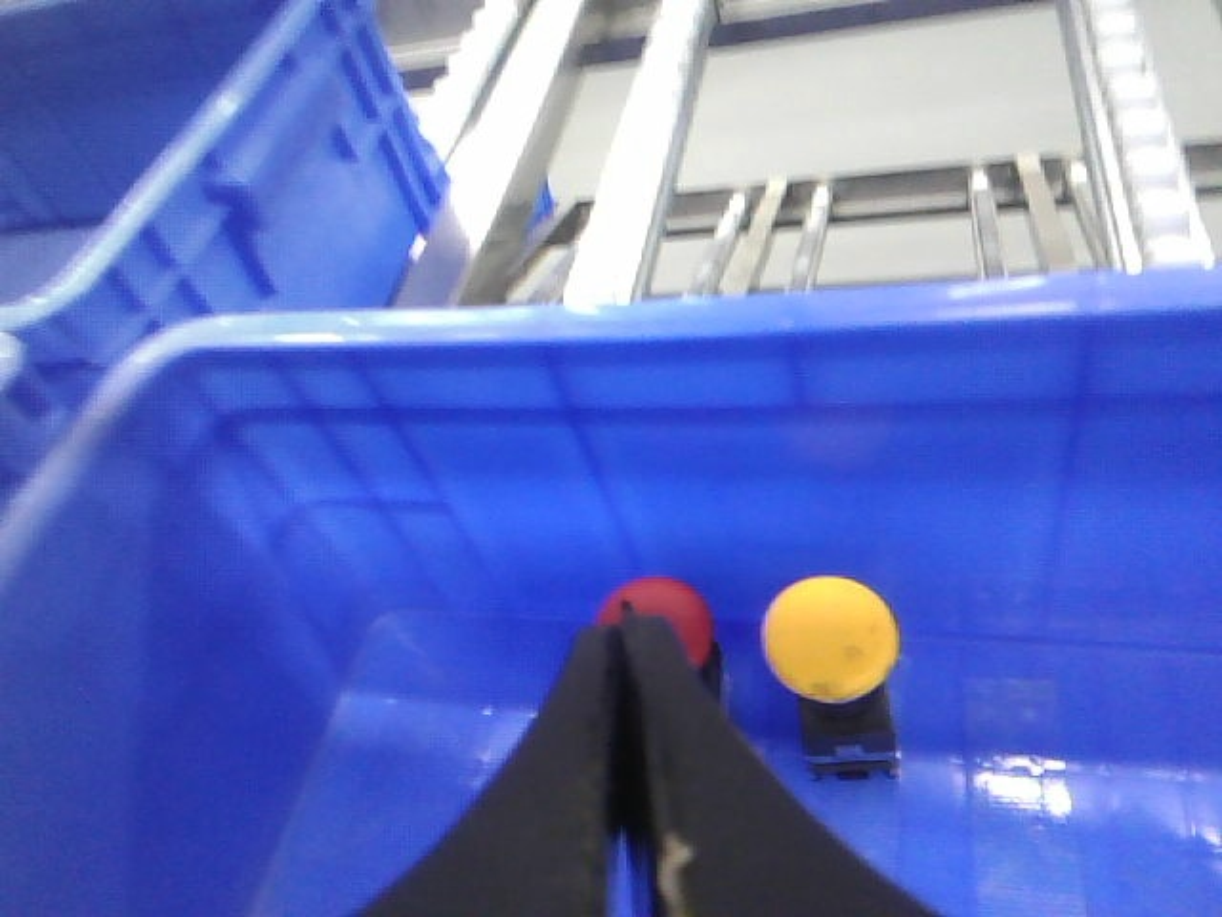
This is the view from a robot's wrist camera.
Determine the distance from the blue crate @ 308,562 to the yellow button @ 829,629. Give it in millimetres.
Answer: 205
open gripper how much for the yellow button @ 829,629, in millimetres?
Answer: 39
